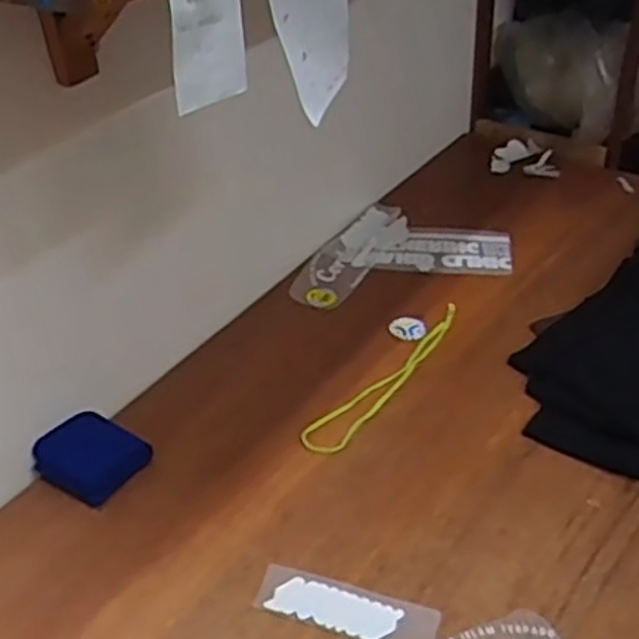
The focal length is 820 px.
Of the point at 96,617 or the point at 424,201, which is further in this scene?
the point at 424,201

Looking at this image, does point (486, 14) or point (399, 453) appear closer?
point (399, 453)

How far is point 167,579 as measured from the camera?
948 millimetres

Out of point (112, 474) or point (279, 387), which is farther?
point (279, 387)

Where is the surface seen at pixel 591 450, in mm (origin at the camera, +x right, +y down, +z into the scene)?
(359, 174, 1085)

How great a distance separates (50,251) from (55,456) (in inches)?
10.53

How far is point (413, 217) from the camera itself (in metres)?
1.623

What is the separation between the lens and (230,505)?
1026 millimetres

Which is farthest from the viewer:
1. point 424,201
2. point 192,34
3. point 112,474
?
point 424,201

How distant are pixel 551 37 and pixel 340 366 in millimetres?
996

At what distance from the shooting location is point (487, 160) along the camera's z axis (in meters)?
1.735

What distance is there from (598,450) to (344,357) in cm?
38.5

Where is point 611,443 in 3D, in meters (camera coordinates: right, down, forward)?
(0.381, 0.162, 1.071)

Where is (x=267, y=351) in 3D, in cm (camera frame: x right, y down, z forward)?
(-7.9, 5.0, 126.4)

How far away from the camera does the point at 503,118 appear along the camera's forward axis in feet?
5.949

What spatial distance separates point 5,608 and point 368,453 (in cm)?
47.0

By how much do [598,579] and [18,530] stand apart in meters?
0.694

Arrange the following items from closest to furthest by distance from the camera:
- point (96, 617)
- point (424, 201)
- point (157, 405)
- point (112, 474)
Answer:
point (96, 617) < point (112, 474) < point (157, 405) < point (424, 201)

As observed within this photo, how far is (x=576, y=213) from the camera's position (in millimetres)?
1647

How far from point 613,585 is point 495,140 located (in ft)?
3.669

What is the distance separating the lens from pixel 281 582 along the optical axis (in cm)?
93.4

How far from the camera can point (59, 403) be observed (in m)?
1.080

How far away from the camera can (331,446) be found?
3.588 ft
